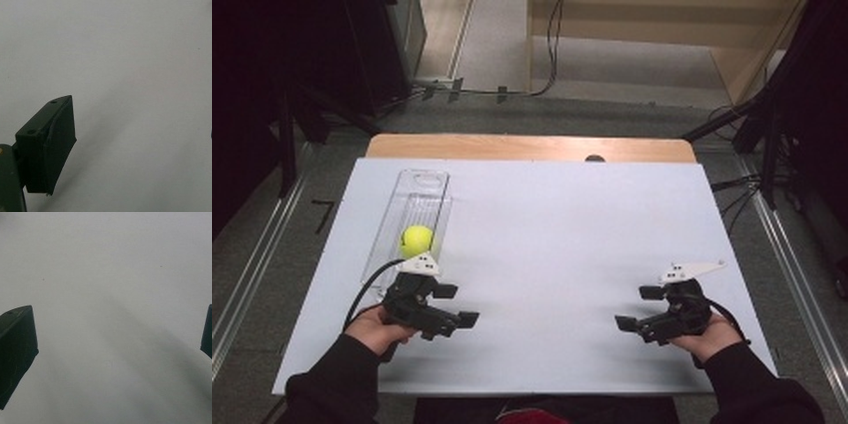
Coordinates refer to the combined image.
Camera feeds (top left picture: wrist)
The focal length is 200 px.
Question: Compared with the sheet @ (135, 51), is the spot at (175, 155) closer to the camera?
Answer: Yes.

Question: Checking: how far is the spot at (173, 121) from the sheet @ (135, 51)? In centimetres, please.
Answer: 7.6

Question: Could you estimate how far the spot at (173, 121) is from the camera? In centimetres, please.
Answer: 17.2

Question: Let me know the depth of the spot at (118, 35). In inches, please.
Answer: 7.7

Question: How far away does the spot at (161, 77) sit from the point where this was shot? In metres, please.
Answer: 0.188

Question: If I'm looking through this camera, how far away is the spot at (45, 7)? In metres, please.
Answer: 0.188

